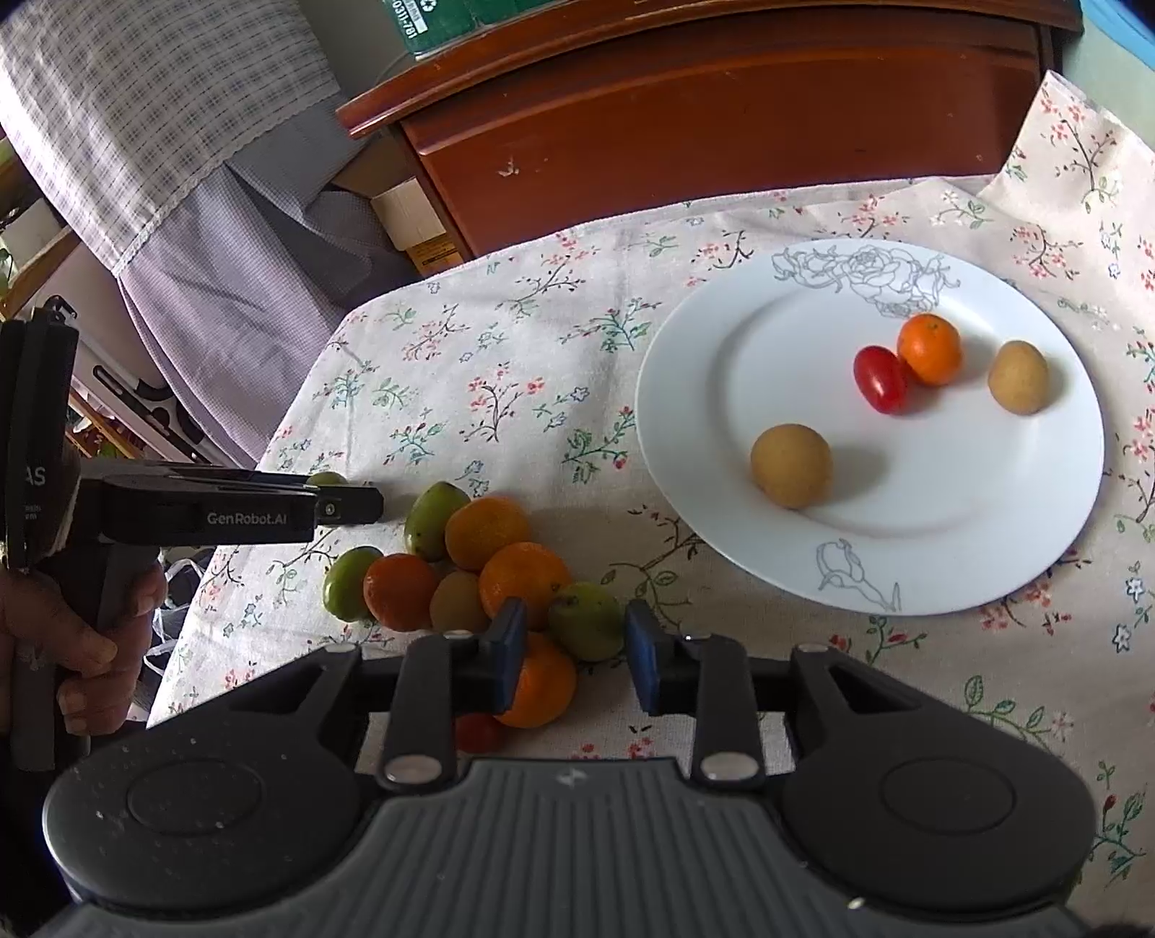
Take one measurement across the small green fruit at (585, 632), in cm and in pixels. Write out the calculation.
Actual size ~ 2.7 cm
Endpoints: (585, 581), (585, 662)
Size in pixels = 662 - 581 = 81 px
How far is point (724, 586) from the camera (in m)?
0.175
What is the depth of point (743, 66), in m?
0.225
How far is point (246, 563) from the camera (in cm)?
28.4
